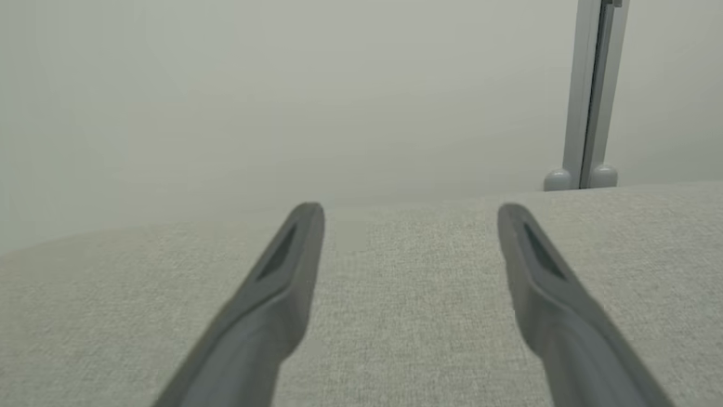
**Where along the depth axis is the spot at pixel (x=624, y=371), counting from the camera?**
6.2 centimeters or so.

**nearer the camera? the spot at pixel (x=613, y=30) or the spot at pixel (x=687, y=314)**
The spot at pixel (x=687, y=314), it seems.

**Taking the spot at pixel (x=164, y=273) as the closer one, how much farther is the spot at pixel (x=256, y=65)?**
The spot at pixel (x=256, y=65) sits 27.6 centimeters further back.

